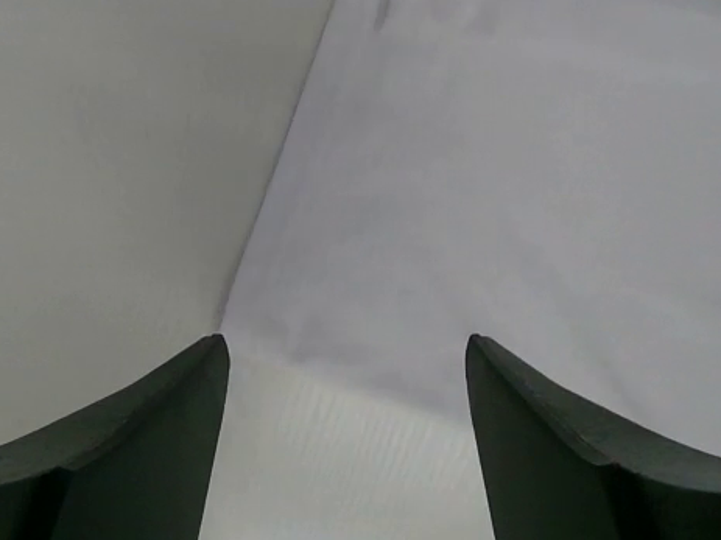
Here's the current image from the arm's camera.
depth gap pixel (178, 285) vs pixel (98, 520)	23 cm
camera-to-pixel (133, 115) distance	29 cm
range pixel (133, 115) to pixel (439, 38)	15 cm
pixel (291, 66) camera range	29 cm
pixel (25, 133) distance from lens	29 cm
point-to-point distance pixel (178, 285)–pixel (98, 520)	23 cm
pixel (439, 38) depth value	29 cm
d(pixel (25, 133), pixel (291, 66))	13 cm
